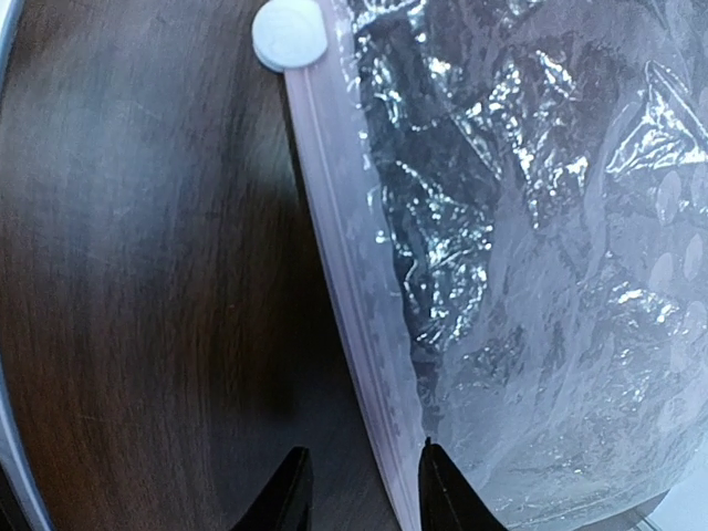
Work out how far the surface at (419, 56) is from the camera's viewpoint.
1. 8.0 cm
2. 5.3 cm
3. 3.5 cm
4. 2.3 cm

1.

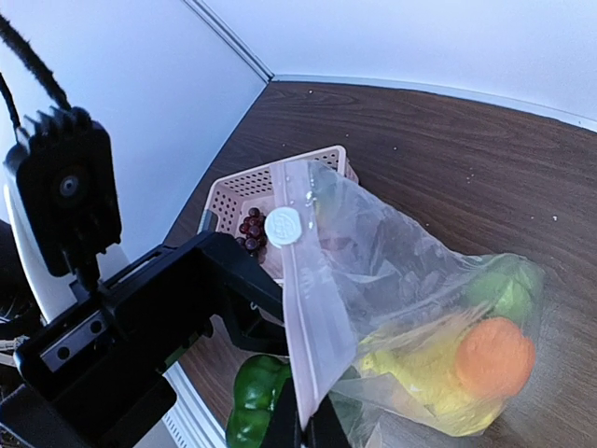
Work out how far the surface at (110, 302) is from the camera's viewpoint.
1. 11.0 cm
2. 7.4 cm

1.

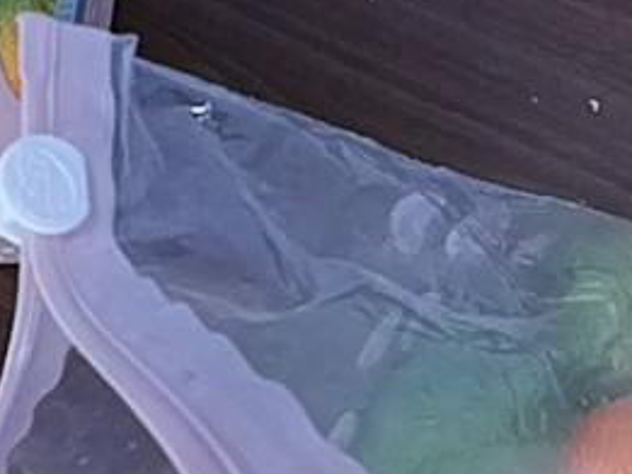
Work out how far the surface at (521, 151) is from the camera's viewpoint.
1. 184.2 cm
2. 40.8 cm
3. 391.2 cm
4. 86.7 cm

2.

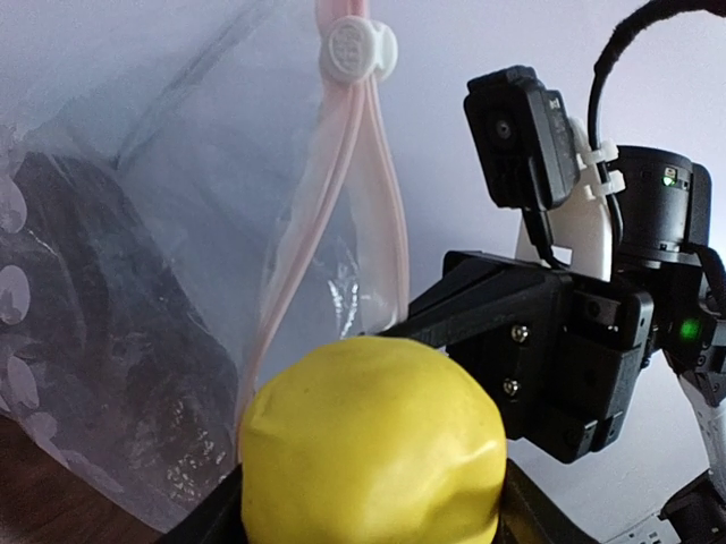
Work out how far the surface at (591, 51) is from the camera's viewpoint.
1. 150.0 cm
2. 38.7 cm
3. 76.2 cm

2.

